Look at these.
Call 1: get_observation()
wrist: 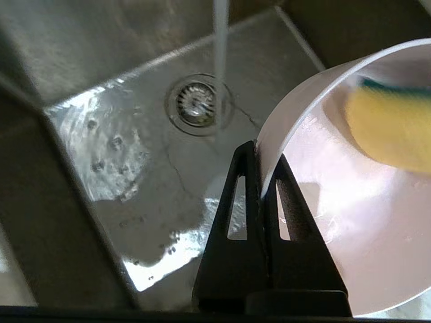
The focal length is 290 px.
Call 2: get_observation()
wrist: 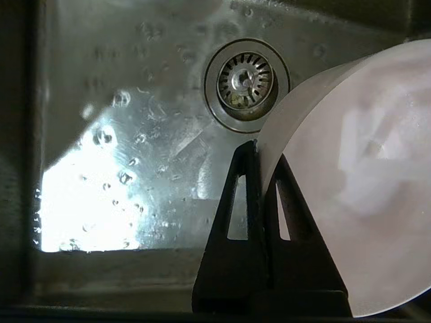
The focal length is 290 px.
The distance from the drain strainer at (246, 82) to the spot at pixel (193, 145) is 10.7 centimetres.
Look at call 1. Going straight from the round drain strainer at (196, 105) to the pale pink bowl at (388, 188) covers 38.5 centimetres.
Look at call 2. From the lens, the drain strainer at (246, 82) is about 38.2 centimetres away.
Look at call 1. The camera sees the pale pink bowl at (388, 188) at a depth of 18.6 centimetres.
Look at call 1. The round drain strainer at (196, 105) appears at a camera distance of 52.1 centimetres.
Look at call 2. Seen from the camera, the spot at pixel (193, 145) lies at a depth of 37.7 centimetres.
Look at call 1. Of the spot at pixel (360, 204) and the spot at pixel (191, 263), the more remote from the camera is the spot at pixel (191, 263).
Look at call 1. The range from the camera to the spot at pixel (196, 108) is 52.0 centimetres.
